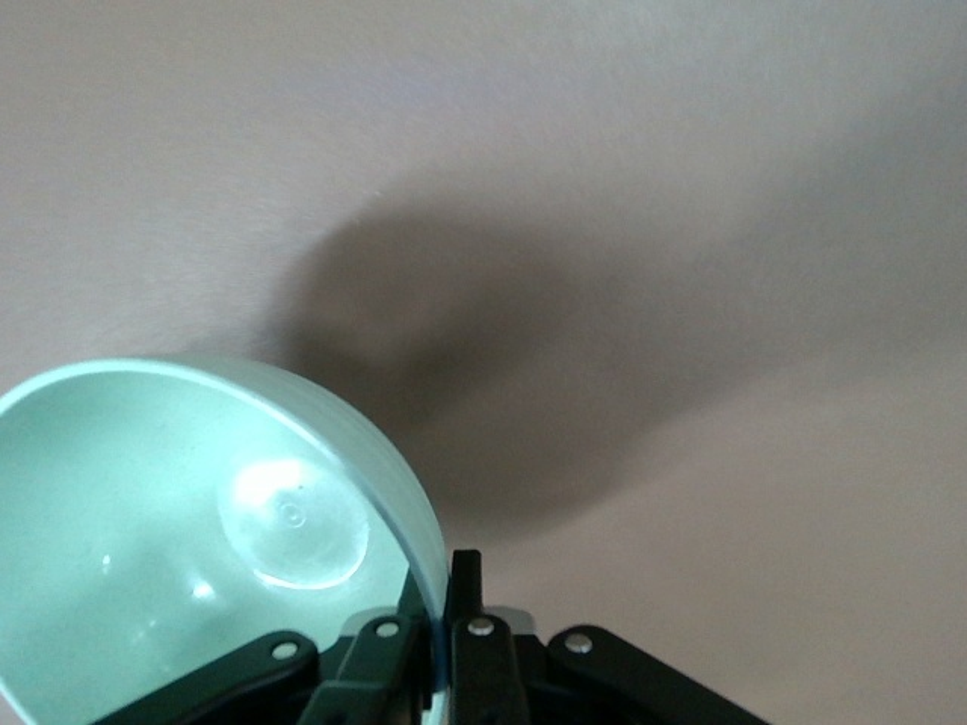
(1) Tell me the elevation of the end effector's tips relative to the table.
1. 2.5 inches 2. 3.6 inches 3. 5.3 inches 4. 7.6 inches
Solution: 1
